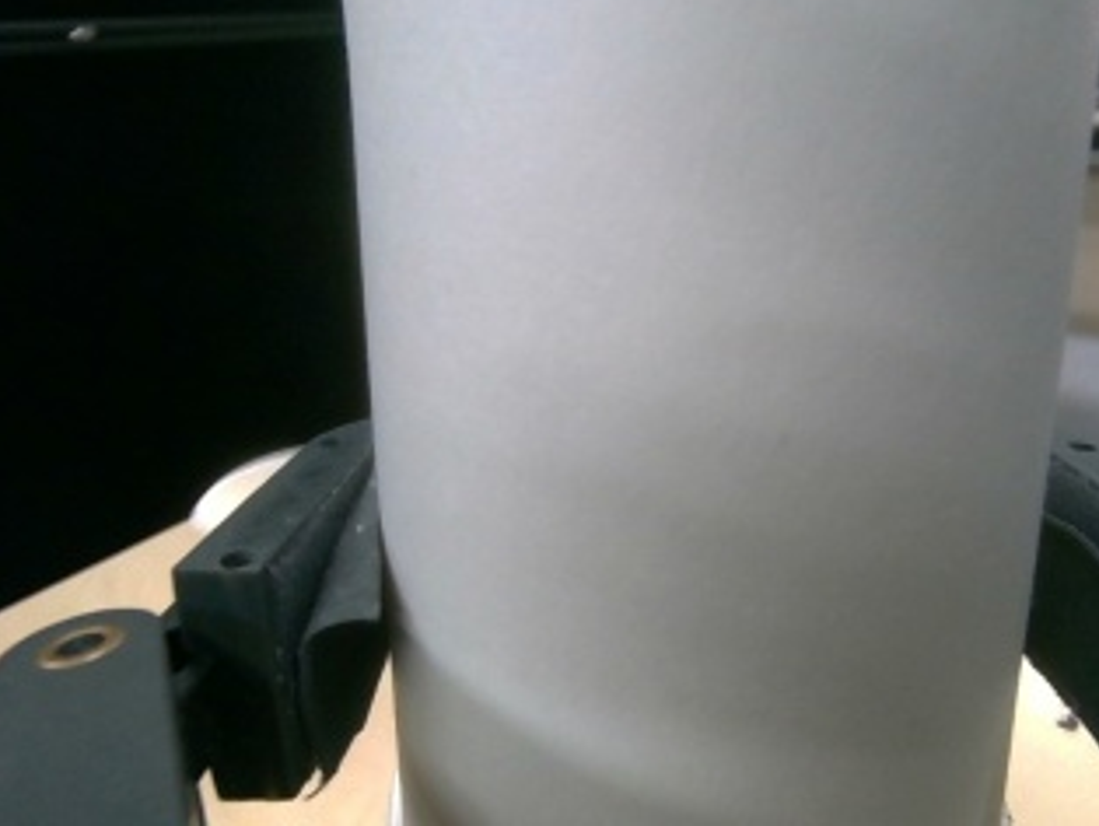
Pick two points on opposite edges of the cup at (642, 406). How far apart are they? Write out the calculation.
True span ~ 5.8 cm
Opposite edges: (372, 406), (1051, 406)
Span in pixels = 1051 - 372 = 679 px
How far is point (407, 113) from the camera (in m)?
0.057
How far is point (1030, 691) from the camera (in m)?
0.365
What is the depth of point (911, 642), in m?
0.061
